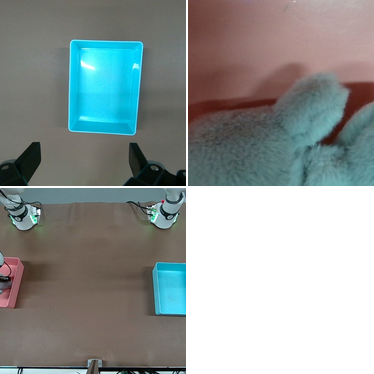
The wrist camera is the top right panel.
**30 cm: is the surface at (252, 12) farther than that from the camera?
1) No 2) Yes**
1)

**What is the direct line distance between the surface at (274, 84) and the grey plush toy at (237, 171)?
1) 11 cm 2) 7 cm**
2)

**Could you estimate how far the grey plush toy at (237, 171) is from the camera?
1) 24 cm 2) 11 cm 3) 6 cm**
2)

